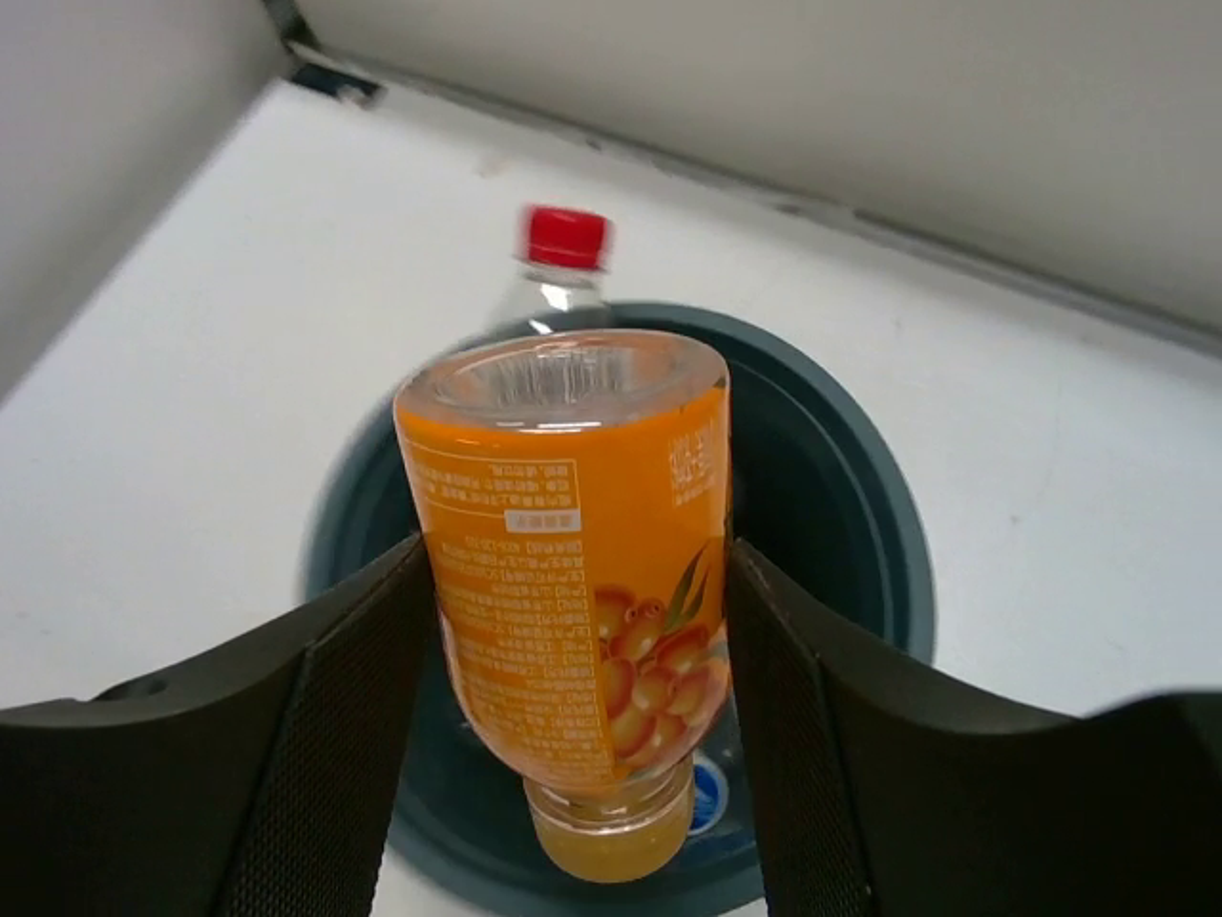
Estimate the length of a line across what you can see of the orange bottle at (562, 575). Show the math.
Actual size ≈ 12.4 cm
Opposite edges: (562, 335), (562, 866)
Size in the image = 866 - 335 = 531 px
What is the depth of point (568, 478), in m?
0.116
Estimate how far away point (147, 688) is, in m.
0.076
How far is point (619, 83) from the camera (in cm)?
62.2
